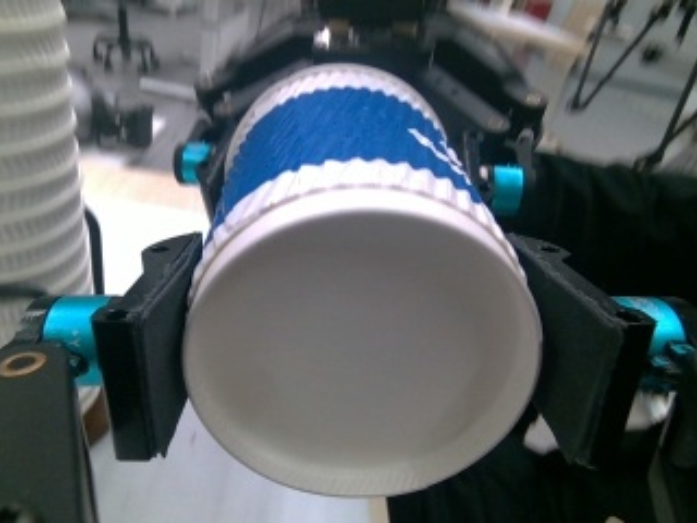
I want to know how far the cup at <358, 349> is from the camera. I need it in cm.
8cm
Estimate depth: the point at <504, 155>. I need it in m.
0.17m
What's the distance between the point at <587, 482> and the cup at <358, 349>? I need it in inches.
16in
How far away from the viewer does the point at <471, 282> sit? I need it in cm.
7cm
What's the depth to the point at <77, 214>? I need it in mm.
216mm
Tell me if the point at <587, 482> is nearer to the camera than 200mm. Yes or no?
No
